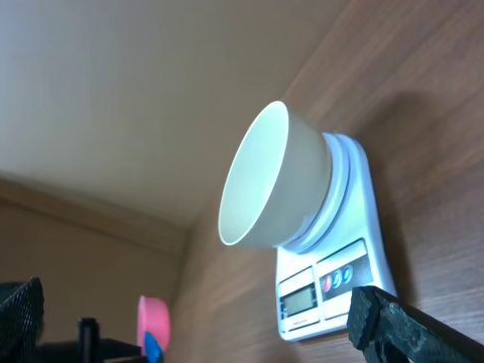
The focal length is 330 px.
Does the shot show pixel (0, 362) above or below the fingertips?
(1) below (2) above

(1)

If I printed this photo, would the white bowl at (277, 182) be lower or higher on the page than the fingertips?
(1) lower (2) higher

(2)

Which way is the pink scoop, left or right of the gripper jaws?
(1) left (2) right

(1)

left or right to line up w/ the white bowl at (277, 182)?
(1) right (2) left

(1)

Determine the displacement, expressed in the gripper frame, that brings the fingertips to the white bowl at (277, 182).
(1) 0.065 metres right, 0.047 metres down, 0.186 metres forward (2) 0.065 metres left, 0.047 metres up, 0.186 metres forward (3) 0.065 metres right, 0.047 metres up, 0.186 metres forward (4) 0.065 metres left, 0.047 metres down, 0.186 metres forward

(1)

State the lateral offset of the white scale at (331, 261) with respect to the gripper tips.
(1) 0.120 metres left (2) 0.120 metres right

(2)

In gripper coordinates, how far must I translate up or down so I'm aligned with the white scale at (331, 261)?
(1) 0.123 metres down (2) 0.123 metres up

(1)

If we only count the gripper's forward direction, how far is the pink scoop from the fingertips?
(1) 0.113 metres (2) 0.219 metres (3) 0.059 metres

(2)

